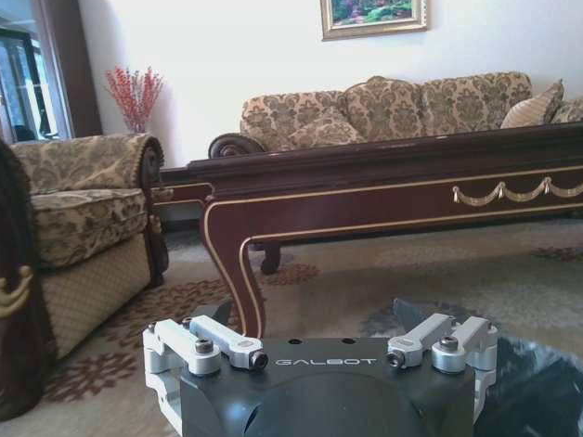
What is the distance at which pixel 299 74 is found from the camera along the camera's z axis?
283.2 centimetres

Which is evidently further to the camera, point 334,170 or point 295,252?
point 295,252

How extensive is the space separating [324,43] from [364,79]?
0.408 metres

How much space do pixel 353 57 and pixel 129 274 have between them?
2.311m

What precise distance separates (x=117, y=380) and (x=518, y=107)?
260.4 centimetres

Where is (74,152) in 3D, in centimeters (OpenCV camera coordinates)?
(-88.0, -26.8, 149.1)

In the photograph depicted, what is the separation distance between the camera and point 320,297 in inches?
51.36

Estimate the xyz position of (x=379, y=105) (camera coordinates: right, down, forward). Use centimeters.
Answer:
(61.5, -79.3, 256.5)

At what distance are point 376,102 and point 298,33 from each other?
2.717 feet

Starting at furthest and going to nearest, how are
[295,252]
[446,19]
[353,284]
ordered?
[446,19] → [295,252] → [353,284]

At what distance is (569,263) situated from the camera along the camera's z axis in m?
1.349

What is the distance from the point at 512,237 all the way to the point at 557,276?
2.008 ft

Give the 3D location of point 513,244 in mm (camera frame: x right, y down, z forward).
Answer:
(1035, 121, 1683)

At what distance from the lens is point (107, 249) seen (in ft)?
3.942

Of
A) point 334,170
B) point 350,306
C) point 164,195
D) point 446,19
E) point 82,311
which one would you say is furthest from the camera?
point 446,19

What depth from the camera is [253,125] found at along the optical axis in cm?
217.4

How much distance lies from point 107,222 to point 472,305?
1.130 metres

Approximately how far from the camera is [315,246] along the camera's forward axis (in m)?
2.048

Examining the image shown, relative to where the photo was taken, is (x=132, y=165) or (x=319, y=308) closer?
(x=319, y=308)

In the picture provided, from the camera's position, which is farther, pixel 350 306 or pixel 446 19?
pixel 446 19

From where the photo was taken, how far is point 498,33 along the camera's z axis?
275.7 cm

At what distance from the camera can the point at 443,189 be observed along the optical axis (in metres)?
0.873

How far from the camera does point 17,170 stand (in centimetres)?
81.4
